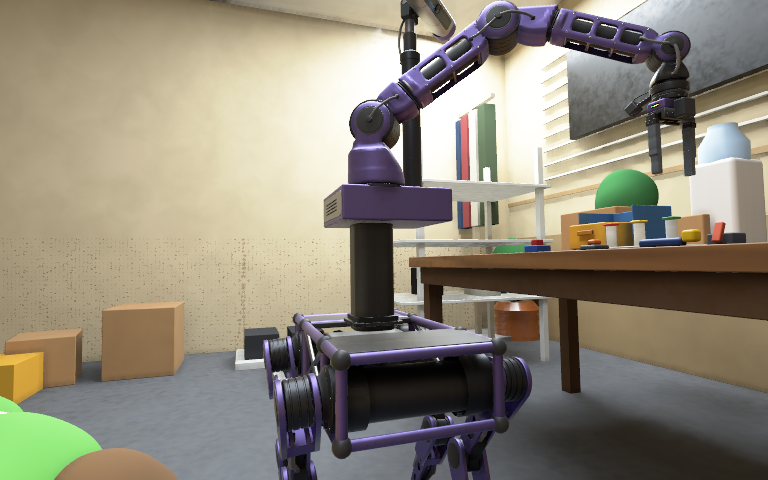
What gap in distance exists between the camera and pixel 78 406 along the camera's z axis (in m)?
2.239

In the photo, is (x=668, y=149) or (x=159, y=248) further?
(x=159, y=248)

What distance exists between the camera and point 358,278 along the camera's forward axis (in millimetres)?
1031

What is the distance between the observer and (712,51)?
7.990 feet

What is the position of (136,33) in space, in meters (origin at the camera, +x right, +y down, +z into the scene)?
(-2.019, -1.684, 3.502)

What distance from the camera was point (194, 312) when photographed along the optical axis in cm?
352.4

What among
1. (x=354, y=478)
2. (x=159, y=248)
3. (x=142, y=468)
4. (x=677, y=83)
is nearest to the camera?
(x=142, y=468)

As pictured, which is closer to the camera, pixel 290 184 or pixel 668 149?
pixel 668 149

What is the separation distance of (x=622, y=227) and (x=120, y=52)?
3871mm

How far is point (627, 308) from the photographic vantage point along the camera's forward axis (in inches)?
122.33

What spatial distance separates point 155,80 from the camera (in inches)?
138.85

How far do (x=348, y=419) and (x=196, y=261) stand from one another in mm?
3183

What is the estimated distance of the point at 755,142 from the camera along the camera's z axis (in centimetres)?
234.5

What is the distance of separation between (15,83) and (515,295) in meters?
4.051

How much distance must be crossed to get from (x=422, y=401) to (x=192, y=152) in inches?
134.36

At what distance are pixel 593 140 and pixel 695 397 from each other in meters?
2.012

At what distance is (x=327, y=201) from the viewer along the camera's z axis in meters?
1.105

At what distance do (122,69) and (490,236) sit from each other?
3.339m

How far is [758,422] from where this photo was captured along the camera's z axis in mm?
1882

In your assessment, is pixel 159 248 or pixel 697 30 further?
pixel 159 248

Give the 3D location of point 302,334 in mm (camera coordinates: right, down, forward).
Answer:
(-214, 248, 1127)

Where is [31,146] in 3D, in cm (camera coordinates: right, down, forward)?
(-265.8, -70.5, 323.7)

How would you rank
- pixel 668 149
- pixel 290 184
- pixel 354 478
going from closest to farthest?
pixel 354 478 → pixel 668 149 → pixel 290 184
